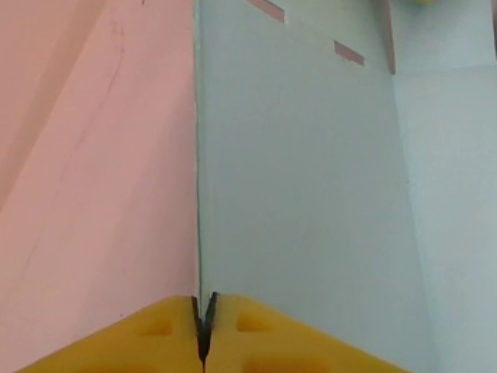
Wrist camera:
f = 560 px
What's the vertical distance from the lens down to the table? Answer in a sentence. The camera is 22.4 centimeters above the table.
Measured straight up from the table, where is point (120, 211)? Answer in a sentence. Relative to the table, the height of point (120, 211) is 0.0 centimeters.
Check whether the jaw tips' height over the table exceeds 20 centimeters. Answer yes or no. no
